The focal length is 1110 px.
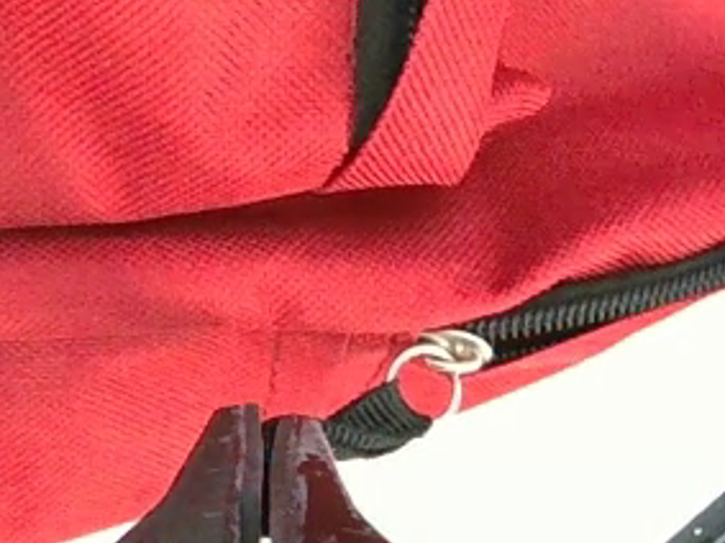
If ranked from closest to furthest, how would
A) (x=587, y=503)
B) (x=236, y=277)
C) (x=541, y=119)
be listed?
(x=236, y=277) < (x=541, y=119) < (x=587, y=503)

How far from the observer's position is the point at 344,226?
186 millimetres

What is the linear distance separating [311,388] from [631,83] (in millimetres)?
84

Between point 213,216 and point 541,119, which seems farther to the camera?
point 541,119

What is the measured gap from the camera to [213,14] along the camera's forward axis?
0.156 meters

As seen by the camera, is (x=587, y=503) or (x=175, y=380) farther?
(x=587, y=503)

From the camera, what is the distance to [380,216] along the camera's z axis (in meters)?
0.189

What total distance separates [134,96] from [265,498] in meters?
0.070

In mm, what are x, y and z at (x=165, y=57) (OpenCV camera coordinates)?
(-28, -30, 156)

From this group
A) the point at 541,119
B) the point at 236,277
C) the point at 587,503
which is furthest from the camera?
the point at 587,503

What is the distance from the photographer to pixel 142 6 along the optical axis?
0.493 feet

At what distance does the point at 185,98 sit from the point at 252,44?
0.012m

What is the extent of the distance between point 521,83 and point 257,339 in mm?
67

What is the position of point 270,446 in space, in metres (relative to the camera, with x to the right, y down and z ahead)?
(-0.011, 0.020, 0.128)

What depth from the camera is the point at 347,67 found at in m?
0.170

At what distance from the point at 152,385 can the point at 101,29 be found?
6.5 cm

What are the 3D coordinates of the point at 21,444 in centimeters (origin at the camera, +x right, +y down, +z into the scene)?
(-5.8, 2.9, 18.3)

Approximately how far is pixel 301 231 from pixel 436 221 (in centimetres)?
2.4

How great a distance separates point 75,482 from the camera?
18.9 cm

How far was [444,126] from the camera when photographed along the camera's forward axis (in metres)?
0.181

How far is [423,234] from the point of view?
0.189 meters

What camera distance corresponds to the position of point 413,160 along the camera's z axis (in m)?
0.182
